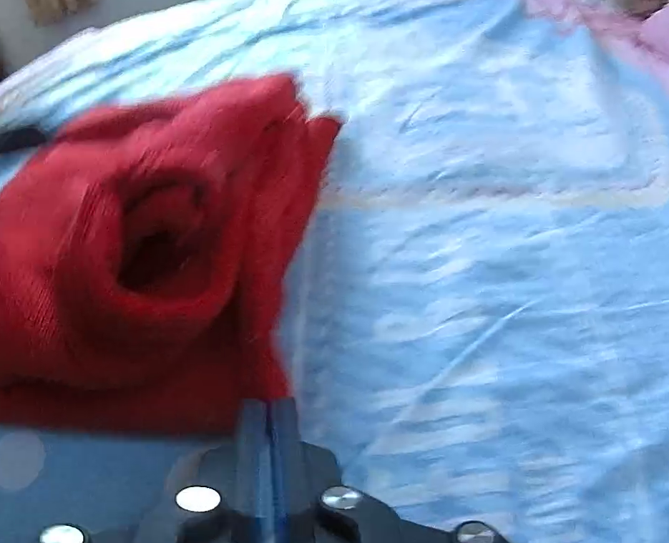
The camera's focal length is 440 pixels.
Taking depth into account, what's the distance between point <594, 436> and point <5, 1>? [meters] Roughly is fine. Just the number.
2.79
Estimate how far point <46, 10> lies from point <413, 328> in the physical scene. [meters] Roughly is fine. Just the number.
2.43
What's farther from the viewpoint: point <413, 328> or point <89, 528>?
point <413, 328>
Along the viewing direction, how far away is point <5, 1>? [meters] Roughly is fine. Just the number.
1.55
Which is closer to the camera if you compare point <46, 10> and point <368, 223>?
point <368, 223>
